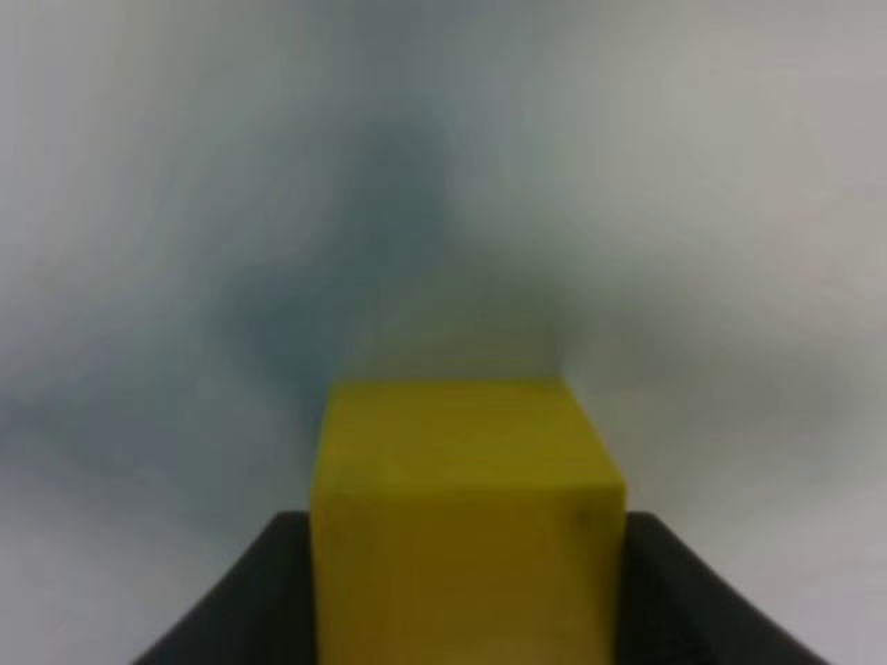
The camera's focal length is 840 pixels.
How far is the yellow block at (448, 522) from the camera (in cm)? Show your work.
True size: about 4.1 cm
Endpoints: (311, 522), (622, 522)
Size in pixels = 622 - 311 = 311 px
Distance = focal length * true size / size in pixels = 840 * 4.1 / 311 = 11.1 cm
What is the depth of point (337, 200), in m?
0.144
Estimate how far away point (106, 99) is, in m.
0.139
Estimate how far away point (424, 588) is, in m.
0.111
